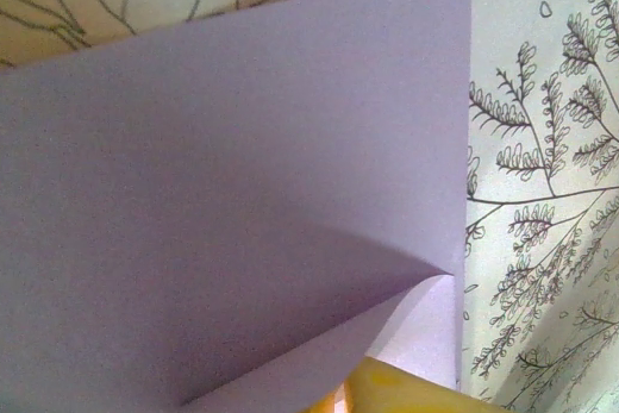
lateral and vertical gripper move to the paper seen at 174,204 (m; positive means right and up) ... [-0.021, 0.046]
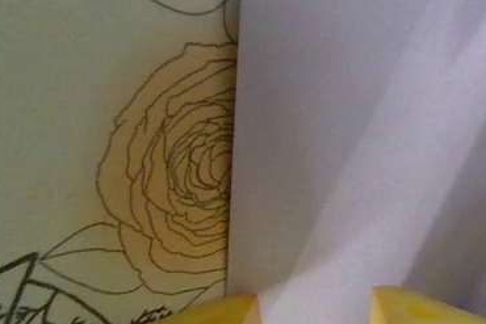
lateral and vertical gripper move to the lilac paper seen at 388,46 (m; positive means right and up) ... [0.014, 0.043]
